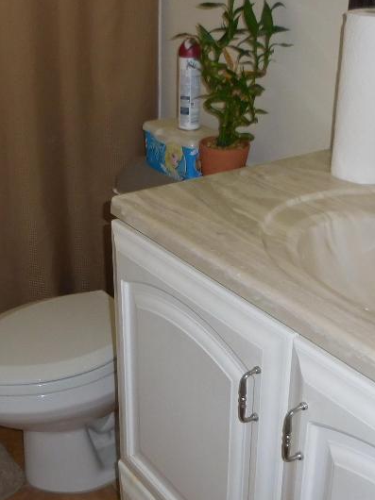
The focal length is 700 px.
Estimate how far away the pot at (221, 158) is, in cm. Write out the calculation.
Edges: (198, 156), (248, 156)
Actual span ≈ 11.4 cm
Span in pixels = 248 - 198 = 50 px
Depth = focal length * actual span / span in pixels = 700 * 11.4 / 50 = 159.6 cm
